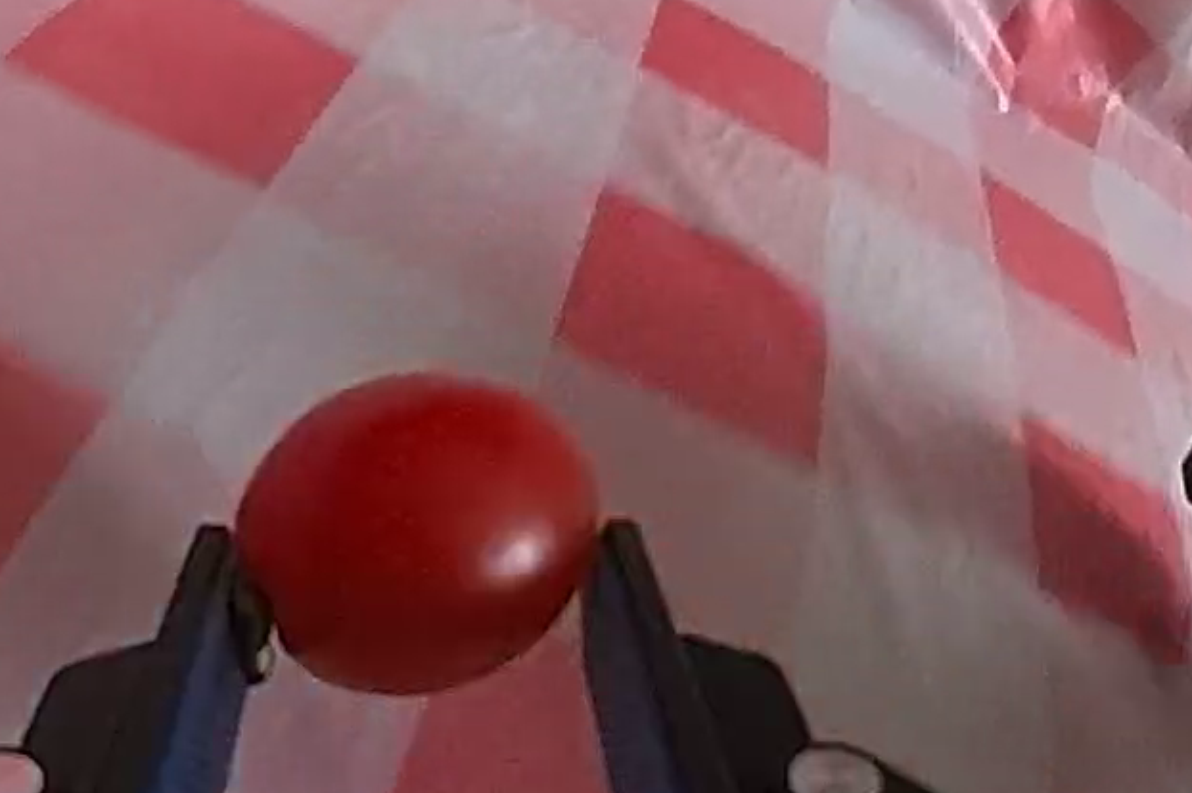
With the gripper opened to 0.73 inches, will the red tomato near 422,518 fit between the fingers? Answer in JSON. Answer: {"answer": false}
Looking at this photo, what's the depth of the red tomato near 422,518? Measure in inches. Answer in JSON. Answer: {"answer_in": 4.5}
